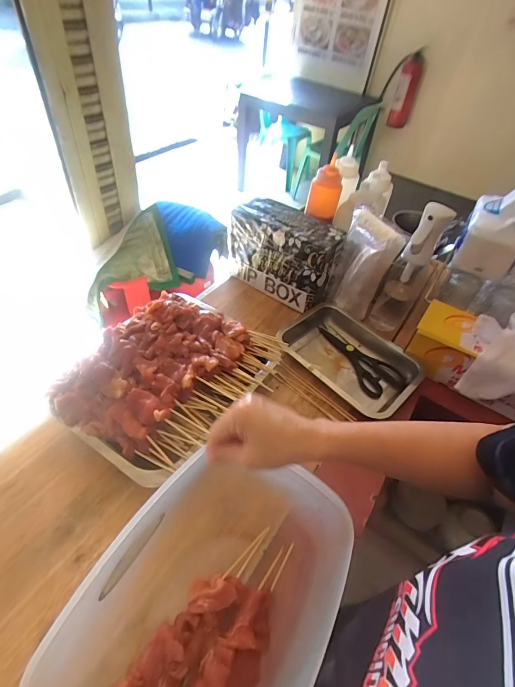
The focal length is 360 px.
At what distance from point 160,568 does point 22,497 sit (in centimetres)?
21.1

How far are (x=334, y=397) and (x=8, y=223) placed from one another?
2.32 m

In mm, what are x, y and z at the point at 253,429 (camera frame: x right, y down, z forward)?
(-3, 86, 364)

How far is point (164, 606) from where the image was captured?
1.487 ft

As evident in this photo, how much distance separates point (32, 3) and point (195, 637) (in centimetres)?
126.7

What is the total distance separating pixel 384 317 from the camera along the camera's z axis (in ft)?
2.66

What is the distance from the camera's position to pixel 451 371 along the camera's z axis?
0.69 meters

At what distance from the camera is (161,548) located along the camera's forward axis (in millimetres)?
481

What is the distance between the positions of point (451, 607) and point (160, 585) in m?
0.34

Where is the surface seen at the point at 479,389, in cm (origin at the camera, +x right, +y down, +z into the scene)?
(39.8, 8.1, 64.7)

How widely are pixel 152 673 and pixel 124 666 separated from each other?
1.71 inches

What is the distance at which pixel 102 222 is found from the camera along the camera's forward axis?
124.8 centimetres

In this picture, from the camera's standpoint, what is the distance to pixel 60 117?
986 mm

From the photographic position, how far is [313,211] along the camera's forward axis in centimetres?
94.5

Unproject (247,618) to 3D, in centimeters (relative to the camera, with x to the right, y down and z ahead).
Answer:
(-1.1, 31.4, 42.1)

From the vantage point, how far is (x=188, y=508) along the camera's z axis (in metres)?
0.51

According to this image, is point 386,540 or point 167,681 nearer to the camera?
point 167,681

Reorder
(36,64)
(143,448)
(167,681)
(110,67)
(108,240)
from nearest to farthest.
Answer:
(167,681) → (143,448) → (36,64) → (110,67) → (108,240)

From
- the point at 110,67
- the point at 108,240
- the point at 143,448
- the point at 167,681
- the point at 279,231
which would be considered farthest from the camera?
the point at 108,240

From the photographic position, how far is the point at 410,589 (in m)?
0.25

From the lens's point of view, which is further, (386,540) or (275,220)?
(386,540)

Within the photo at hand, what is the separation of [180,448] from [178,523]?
9.7cm

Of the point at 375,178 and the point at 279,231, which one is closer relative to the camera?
the point at 279,231
